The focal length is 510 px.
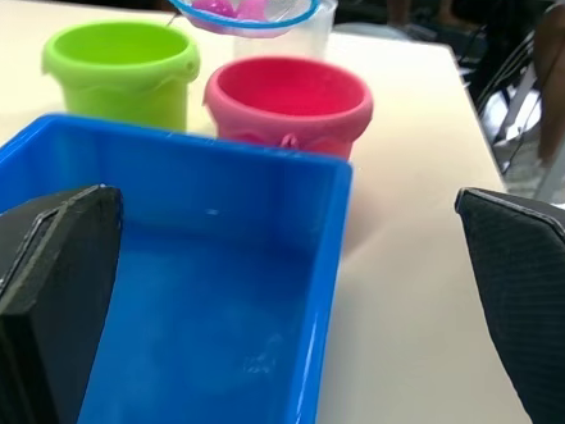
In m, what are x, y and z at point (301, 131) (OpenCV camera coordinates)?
(0.011, -0.047, 0.298)

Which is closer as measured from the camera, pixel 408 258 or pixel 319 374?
pixel 319 374

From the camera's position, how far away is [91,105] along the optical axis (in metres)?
0.345

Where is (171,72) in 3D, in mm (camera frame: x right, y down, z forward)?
(-78, -97, 351)

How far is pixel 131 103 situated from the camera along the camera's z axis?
346 millimetres

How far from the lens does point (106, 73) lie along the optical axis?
1.089ft

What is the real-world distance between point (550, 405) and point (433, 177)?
36.7 centimetres

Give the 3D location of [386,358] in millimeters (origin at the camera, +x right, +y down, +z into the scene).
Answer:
(54, 77, 265)

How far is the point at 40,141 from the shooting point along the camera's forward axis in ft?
0.942

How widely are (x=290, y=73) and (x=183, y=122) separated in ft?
0.293

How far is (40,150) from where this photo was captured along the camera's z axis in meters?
0.289

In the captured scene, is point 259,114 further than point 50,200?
Yes

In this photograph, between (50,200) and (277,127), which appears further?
(277,127)

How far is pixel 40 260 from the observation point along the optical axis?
0.202ft

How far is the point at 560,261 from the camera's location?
0.229 feet

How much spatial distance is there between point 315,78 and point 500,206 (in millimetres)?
301

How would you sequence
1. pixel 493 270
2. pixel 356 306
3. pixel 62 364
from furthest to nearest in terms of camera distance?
pixel 356 306
pixel 493 270
pixel 62 364

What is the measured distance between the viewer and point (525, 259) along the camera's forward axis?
78mm

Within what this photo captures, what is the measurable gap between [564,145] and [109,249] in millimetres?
1389

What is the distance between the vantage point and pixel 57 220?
69 mm

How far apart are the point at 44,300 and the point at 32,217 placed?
0.052 feet

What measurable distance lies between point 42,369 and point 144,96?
31.1 centimetres

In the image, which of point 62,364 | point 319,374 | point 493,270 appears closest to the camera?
point 62,364
